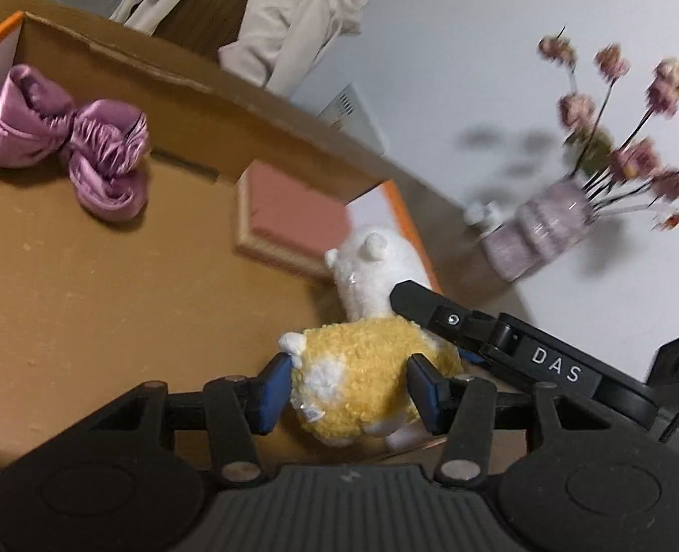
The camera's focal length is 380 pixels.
The distance from the camera to the surface at (x=391, y=47) exceeds that to the surface at (x=272, y=114) by 825 millimeters.
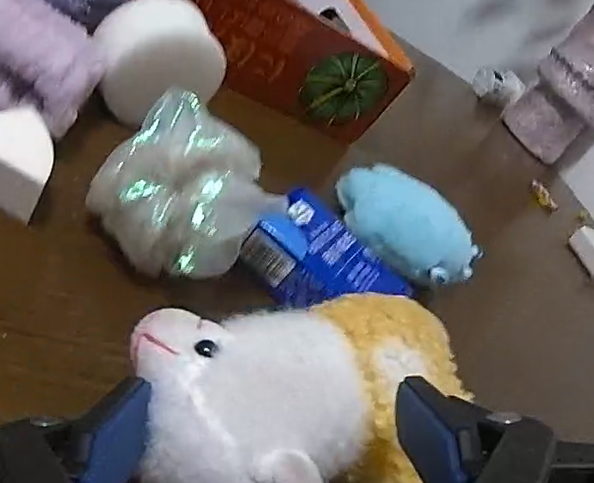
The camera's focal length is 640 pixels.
The distance from the camera to the surface at (x=93, y=294) exceeds that to the surface at (x=390, y=374) by 38 millimeters.
